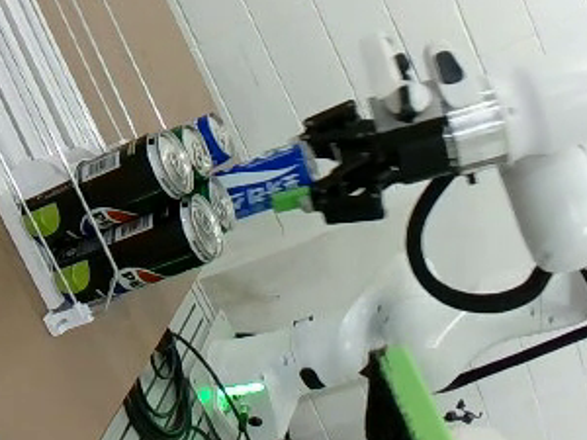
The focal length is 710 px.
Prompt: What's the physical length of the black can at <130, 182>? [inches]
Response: 5.6 inches.

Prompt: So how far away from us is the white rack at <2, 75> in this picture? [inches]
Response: 24.4 inches.

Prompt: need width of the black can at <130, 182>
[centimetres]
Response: 5.3 centimetres.

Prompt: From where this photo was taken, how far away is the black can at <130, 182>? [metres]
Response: 0.526 metres.

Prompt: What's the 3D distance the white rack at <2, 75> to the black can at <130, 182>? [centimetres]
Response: 18.1 centimetres.

